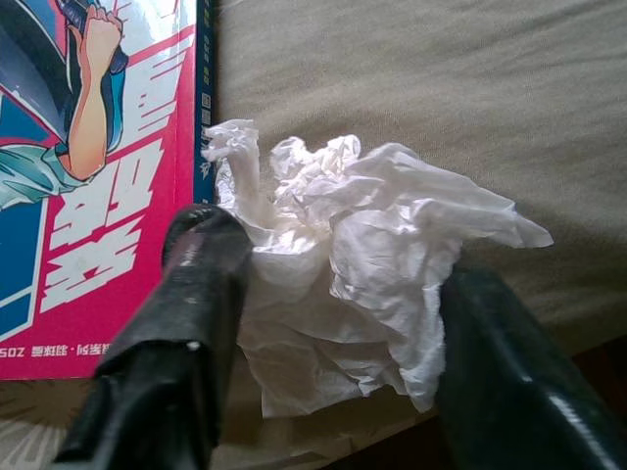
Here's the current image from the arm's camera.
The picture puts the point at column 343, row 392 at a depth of 11 cm.
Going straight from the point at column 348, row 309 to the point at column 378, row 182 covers 3 cm.
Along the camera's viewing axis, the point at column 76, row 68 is 13 cm out.
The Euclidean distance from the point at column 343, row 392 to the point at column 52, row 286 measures 9 cm.
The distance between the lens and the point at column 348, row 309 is 9 cm.
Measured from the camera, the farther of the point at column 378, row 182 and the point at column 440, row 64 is the point at column 440, row 64.
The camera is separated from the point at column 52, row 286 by 11 cm.
